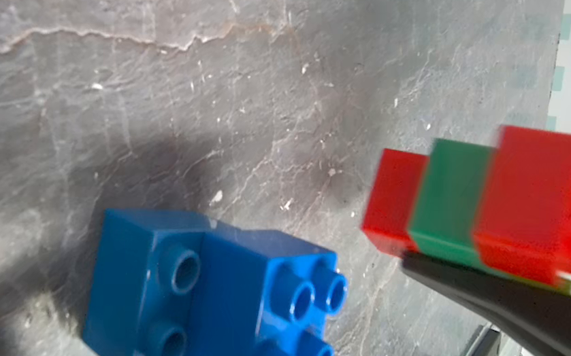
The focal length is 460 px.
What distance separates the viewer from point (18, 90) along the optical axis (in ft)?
0.267

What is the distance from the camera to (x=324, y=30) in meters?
0.177

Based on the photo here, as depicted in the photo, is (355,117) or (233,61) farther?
(355,117)

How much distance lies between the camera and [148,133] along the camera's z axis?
11.3cm

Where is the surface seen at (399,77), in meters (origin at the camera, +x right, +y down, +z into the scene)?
(0.053, -0.048, 0.243)

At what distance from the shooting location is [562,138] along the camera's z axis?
0.149 m

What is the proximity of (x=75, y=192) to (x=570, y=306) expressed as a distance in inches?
5.93

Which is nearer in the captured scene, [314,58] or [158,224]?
[158,224]

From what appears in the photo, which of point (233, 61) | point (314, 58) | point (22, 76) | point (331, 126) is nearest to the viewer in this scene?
point (22, 76)

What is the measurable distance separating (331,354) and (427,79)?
7.55 inches

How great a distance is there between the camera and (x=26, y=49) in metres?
0.081

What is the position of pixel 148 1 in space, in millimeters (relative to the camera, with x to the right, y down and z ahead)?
(-34, -41, 105)

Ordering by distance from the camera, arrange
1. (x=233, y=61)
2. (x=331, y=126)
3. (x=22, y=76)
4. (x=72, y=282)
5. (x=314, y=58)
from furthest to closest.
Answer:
(x=331, y=126)
(x=314, y=58)
(x=233, y=61)
(x=72, y=282)
(x=22, y=76)

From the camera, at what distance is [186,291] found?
0.340 feet

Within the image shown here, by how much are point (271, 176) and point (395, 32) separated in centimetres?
10.7

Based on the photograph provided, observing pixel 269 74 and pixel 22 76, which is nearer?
pixel 22 76

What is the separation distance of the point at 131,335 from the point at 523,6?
44.5 centimetres

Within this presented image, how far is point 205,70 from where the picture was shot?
126mm

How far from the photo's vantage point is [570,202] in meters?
0.147

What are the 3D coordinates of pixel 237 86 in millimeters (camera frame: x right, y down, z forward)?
(-16, -27, 140)

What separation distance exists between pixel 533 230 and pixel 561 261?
1.1cm

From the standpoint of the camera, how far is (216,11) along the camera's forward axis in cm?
12.6

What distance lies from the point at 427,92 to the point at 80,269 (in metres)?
0.225
